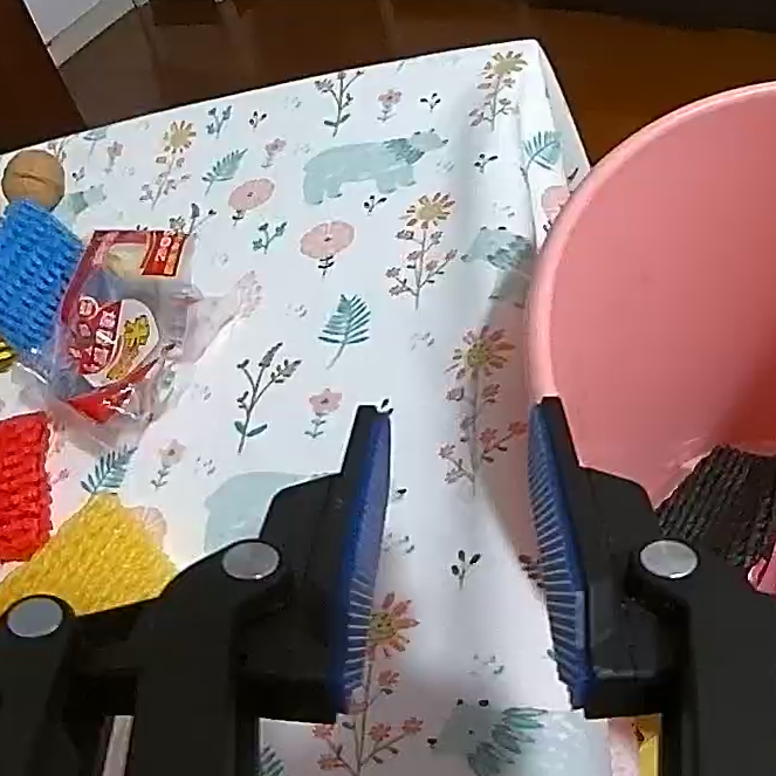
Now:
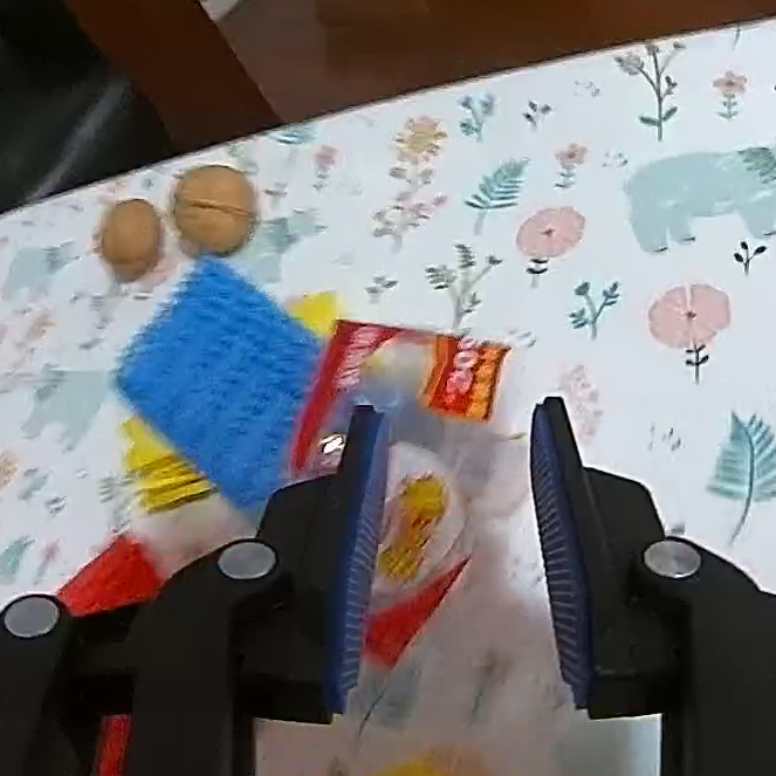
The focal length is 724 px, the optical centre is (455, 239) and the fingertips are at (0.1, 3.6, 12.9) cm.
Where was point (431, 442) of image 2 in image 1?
[142, 296]
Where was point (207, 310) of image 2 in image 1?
[19, 228]
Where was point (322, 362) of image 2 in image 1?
[83, 256]
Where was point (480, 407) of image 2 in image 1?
[170, 268]
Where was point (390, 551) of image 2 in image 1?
[115, 366]
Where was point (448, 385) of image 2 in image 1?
[154, 259]
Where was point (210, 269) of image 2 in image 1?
[24, 203]
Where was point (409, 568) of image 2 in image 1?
[121, 371]
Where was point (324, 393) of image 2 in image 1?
[82, 274]
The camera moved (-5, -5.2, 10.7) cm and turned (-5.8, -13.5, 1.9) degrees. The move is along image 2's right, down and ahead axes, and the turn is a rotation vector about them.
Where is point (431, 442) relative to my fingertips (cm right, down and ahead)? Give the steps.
Same point in image 1: (142, 296)
Lens distortion: large, but it mostly cancels out here
With the camera's turn undone = (142, 296) rotated by (5.8, 13.5, -1.9) degrees = (330, 228)
Shift in y = 228 - 442 = -214 px
Pixels from centre = 228 - 239 = -11 px
Depth = (focal length * move down - pixels from centre * move ahead) / shift = (724 * (-5.2) - (-11) * 10.7) / (-214) = (-3764.8 - (-117.7)) / (-214) = -3647.1 / (-214) = 17.0 cm
Right of the camera = (x - centre x) * depth / focal length = (431 - 455) * 17.0 / 724 = -0.6 cm
Down from the camera = (y - centre y) * depth / focal length = (442 - 239) * 17.0 / 724 = 4.8 cm
Offset = (right, down, depth) - fingertips = (-0.6, 4.8, 17.0) - (0.1, 3.6, 12.9) = (-0.7, 1.2, 4.1) cm
Between the fingers? no
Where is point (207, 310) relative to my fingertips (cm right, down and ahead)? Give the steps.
Same point in image 1: (19, 228)
Lens distortion: large, but it mostly cancels out here
With the camera's turn undone = (19, 228) rotated by (5.8, 13.5, -1.9) degrees = (223, 169)
Shift in y = 169 - 310 = -141 px
Pixels from centre = 169 - 239 = -70 px
Depth = (focal length * move down - pixels from centre * move ahead) / shift = (724 * (-5.2) - (-70) * 10.7) / (-141) = (-3764.8 - (-749)) / (-141) = -3015.8 / (-141) = 21.4 cm
Right of the camera ~ -7.7 cm
Down from the camera ~ 2.2 cm
Offset = (right, down, depth) - fingertips = (-7.7, 2.2, 21.4) - (0.1, 3.6, 12.9) = (-7.8, -1.4, 8.5) cm
Between the fingers? no
